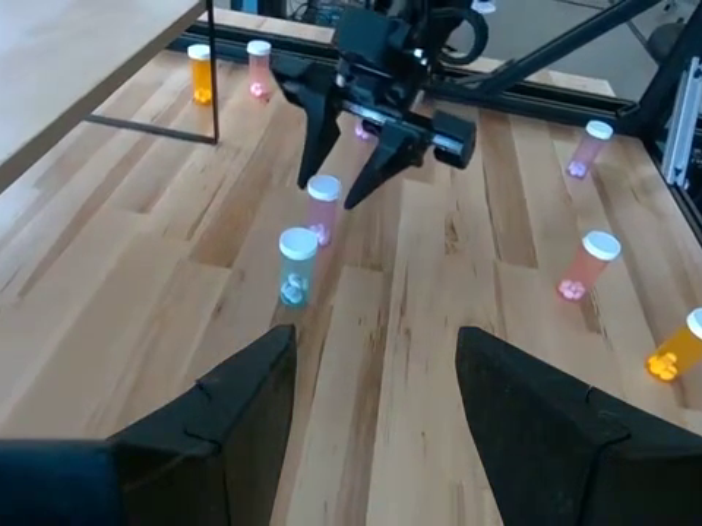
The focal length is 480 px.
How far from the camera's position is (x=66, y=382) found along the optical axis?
11.81 inches

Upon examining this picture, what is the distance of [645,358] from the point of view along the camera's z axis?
0.38 meters

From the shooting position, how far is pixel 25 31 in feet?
1.02

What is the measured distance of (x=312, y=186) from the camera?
377 mm

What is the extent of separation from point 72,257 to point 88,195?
8.0 centimetres

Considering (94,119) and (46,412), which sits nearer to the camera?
(46,412)

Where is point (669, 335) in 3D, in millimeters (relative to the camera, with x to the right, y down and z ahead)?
(268, 61, 401)

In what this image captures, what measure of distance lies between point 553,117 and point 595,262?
1.127 feet

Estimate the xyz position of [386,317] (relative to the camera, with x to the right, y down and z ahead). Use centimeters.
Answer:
(2.8, 4.3, 37.4)

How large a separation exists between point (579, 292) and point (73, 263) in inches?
16.52

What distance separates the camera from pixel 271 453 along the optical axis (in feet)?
0.27

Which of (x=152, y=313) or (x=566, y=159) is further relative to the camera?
(x=566, y=159)

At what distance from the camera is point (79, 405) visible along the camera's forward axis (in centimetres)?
29.1

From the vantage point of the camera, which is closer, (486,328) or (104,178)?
(486,328)

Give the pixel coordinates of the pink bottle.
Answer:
[321,205]

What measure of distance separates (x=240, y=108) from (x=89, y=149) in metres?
0.18

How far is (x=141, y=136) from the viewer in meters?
0.50

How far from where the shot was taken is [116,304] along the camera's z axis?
1.138 feet
